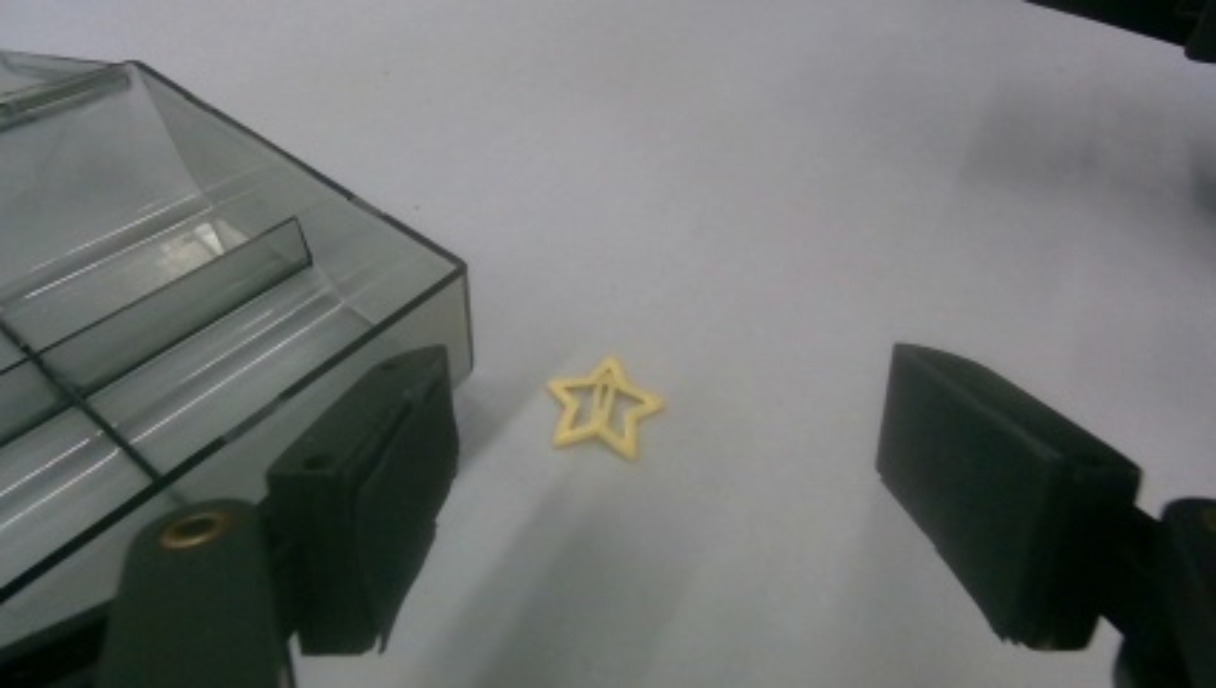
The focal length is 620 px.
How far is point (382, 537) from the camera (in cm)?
7.0
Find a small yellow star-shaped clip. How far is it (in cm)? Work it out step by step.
Location: (606, 385)
Opposite edges: (558, 396), (648, 413)
Apparent span = sqrt((648 - 558)^2 + (413 - 396)^2) = 92 px
Real span ≈ 2.3 cm
Depth = focal length * real span / apparent span = 620 * 2.3 / 92 = 15.5 cm
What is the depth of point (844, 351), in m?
0.18
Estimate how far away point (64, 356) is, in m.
0.13
